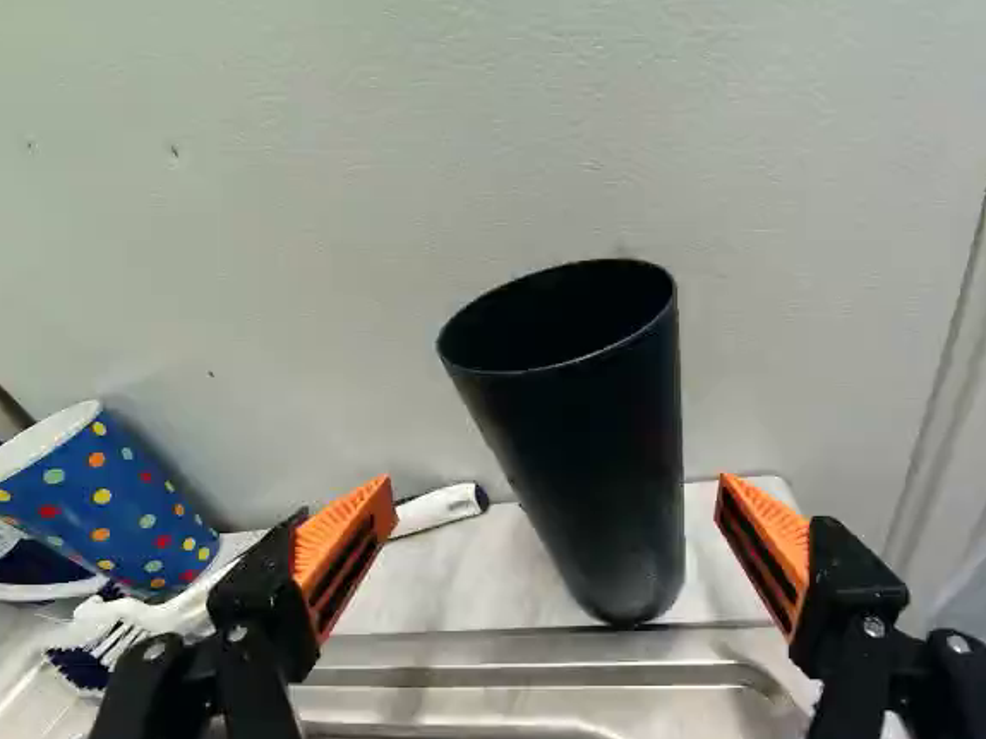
(1) Is a finger opening of 12 cm wide enough for the black cup near <566, 429>?
Solution: yes
(2) To reach the black cup near <566, 429>, does the blue dotted paper cup near <120, 535> need to go left or right, judging by the image?
Solution: right
(3) What is the depth of the black cup near <566, 429> relative to the blue dotted paper cup near <120, 535>, as seen from the camera: farther or closer?
Solution: closer
